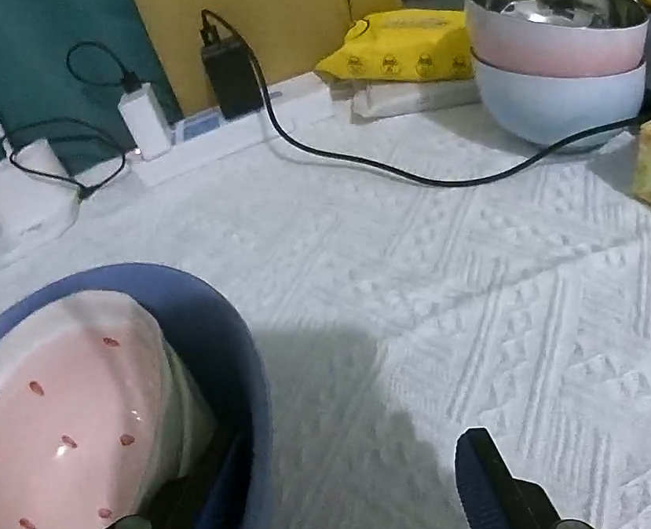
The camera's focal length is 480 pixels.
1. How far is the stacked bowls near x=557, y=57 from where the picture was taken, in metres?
About 0.224 m.
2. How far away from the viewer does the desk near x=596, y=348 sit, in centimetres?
About 18.0 cm.
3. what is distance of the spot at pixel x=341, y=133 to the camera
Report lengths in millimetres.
About 384 mm.
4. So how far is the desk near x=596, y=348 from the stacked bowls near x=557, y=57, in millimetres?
About 156 mm.
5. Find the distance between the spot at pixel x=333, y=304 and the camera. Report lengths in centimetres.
About 24.3 cm.
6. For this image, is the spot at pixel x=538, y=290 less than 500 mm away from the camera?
Yes.
